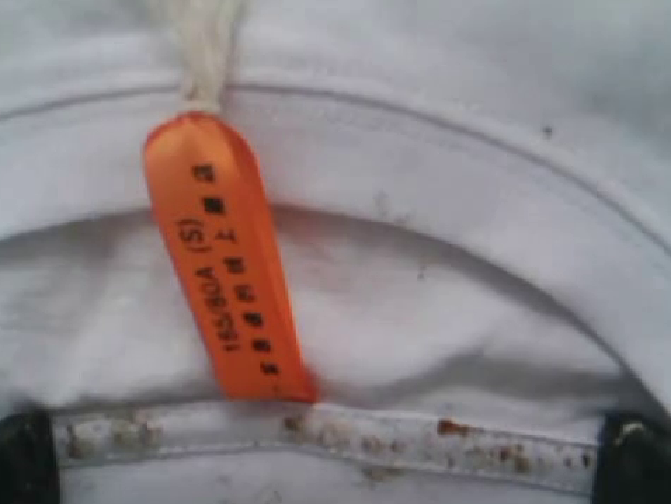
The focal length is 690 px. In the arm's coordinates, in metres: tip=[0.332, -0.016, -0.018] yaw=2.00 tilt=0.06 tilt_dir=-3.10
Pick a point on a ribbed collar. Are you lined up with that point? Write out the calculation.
Ribbed collar: pixel (327, 458)
Going straight down, the gripper lands at: (333, 465)
Offset right in the image ≈ -0.002 m
Offset up in the image ≈ 0.003 m
Image right, in the arm's axes = (cos(yaw), sin(yaw)) = (cos(2.00), sin(2.00)) = (-0.416, 0.909)
Image up, in the arm's axes = (-sin(yaw), cos(yaw)) = (-0.909, -0.416)
Move = offset right · image right + offset up · image up = -0.002 · (-0.416, 0.909) + 0.003 · (-0.909, -0.416) = (-0.002, -0.003) m
Target = tip + move = (0.332, -0.016) + (-0.002, -0.003) = (0.330, -0.019) m
Length of the move = √((-0.002)² + (-0.003)²) = 0.004 m
Lined up (within 0.02 m)? 0.004 < 0.02, so yes
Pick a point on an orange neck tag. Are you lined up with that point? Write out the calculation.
Orange neck tag: pixel (229, 270)
Going straight down, the gripper lands at: (333, 465)
Offset right in the image ≈ -0.015 m
Offset up in the image ≈ 0.040 m
Image right, in the arm's axes = (cos(yaw), sin(yaw)) = (cos(2.00), sin(2.00)) = (-0.416, 0.909)
Image up, in the arm's axes = (-sin(yaw), cos(yaw)) = (-0.909, -0.416)
Move = offset right · image right + offset up · image up = -0.015 · (-0.416, 0.909) + 0.040 · (-0.909, -0.416) = (-0.030, -0.030) m
Target = tip + move = (0.332, -0.016) + (-0.030, -0.030) = (0.302, -0.046) m
Length of the move = √((-0.030)² + (-0.030)²) = 0.042 m
Lined up (within 0.02 m)? 0.042 ≥ 0.02, so no
